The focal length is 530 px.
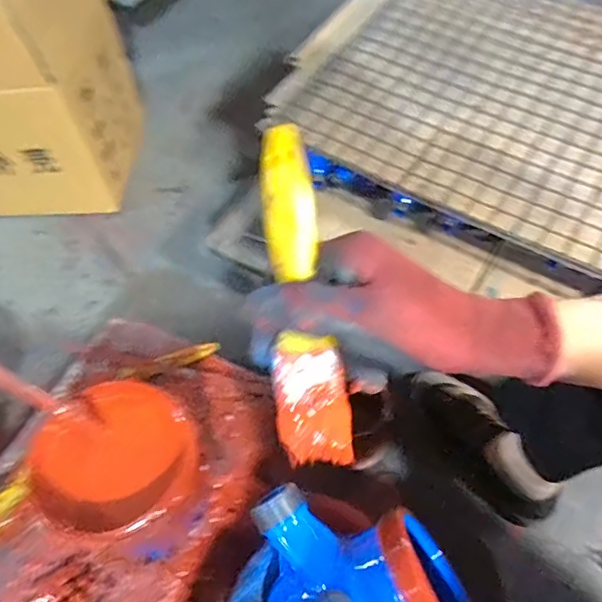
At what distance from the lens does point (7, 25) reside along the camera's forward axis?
2.455 feet

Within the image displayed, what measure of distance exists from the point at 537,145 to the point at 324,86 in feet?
1.19

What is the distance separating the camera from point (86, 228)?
1068mm

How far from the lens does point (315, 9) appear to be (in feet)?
4.80

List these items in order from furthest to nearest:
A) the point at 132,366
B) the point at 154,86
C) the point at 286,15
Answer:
the point at 286,15 > the point at 154,86 > the point at 132,366

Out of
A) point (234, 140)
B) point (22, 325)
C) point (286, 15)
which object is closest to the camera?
point (22, 325)

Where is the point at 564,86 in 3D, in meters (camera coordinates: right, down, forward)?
(0.447, -0.364, 0.904)

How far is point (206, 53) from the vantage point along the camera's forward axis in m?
1.35

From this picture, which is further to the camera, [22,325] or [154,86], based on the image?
[154,86]

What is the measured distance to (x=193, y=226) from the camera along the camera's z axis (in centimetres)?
108.0

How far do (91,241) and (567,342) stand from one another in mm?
959

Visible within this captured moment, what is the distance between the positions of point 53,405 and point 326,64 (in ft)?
2.38

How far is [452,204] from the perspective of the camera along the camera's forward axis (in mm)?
790

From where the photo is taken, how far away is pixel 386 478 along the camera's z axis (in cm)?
75.5

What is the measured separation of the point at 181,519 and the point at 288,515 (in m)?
0.36

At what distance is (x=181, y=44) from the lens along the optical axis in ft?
4.32

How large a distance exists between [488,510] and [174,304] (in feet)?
1.99

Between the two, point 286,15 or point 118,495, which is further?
point 286,15

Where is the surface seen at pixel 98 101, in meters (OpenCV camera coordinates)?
(-0.372, -0.366, 0.977)

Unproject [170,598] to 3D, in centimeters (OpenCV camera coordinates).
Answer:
(-12.9, 29.4, 52.5)

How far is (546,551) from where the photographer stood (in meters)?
0.70

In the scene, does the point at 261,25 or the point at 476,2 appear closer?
the point at 476,2

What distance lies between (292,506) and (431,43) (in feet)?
3.01
